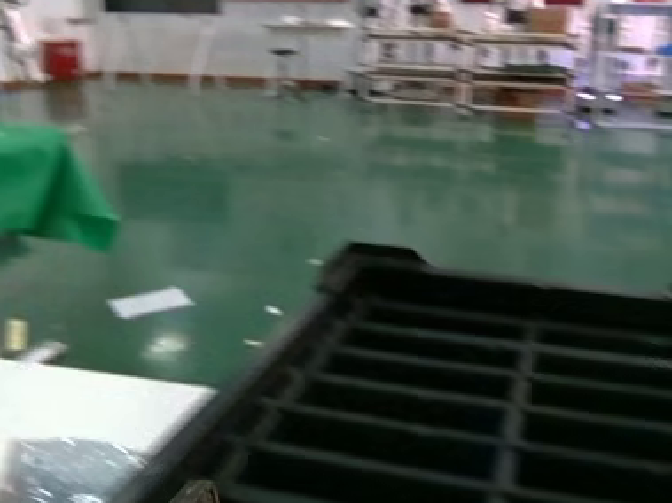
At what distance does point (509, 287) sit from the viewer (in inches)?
21.03

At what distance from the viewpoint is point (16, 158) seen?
6.191ft

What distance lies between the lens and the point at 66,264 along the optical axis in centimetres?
308.9

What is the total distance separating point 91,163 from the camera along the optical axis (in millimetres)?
4904

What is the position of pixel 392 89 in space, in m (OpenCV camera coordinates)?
(0.605, -1.721, 7.266)

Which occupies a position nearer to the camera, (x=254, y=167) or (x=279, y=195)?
(x=279, y=195)

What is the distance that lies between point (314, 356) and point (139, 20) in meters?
8.60

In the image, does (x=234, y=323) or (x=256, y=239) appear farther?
(x=256, y=239)

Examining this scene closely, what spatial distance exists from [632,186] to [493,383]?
4.42 meters

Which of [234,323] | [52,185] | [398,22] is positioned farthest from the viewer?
[398,22]

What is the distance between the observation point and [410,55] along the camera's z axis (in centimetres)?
709.1

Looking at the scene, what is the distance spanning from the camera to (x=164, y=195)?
163.82 inches

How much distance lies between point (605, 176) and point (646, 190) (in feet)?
1.31

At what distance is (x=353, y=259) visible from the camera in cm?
57.8

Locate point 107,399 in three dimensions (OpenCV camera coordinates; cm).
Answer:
(-21.2, 13.8, 69.3)

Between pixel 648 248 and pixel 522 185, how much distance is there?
1294 mm

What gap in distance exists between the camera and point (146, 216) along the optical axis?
3.77 m

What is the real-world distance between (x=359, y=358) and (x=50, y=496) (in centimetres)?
23.1

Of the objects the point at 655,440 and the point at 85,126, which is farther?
the point at 85,126

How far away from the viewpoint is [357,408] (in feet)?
1.48

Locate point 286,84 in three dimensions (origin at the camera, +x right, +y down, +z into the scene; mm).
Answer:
(-550, -1900, 7885)

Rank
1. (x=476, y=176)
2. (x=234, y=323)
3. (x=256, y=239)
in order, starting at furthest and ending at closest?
(x=476, y=176) → (x=256, y=239) → (x=234, y=323)

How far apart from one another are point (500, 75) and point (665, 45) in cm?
155.0
